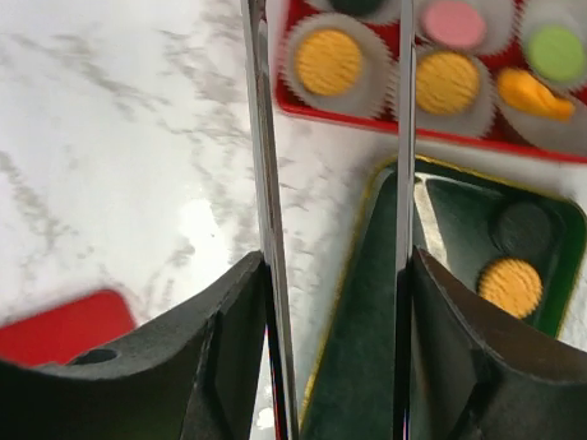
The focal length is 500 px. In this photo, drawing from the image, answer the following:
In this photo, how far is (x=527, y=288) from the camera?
380 millimetres

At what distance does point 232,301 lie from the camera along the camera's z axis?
10.6 cm

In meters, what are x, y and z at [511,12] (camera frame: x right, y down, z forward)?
(0.157, -0.150, 0.340)

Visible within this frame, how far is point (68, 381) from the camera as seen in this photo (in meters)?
0.045

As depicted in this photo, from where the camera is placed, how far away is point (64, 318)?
0.394 metres

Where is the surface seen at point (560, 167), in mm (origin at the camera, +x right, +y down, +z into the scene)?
(216, -42, 383)

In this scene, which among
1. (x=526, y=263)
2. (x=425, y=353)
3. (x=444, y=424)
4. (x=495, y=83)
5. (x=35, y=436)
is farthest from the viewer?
(x=526, y=263)

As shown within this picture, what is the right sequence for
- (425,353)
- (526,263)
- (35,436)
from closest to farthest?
(35,436) < (425,353) < (526,263)

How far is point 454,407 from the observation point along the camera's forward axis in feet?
0.293

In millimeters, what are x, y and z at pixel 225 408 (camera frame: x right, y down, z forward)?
(-13, 36, 98)

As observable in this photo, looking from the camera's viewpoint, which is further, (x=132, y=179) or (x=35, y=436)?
(x=132, y=179)

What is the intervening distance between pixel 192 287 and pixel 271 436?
13.8 centimetres

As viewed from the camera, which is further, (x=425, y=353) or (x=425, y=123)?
(x=425, y=123)

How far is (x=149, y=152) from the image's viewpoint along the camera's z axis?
15.06 inches

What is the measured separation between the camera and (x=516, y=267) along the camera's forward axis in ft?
1.241

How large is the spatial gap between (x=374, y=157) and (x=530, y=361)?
0.321 meters

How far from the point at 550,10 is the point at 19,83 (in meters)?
0.396

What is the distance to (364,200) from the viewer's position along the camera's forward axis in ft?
1.222

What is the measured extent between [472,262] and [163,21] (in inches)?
11.76

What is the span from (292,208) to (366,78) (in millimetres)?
112

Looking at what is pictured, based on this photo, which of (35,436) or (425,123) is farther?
(425,123)

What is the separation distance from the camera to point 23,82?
0.376 meters

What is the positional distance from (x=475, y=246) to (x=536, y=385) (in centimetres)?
35.7
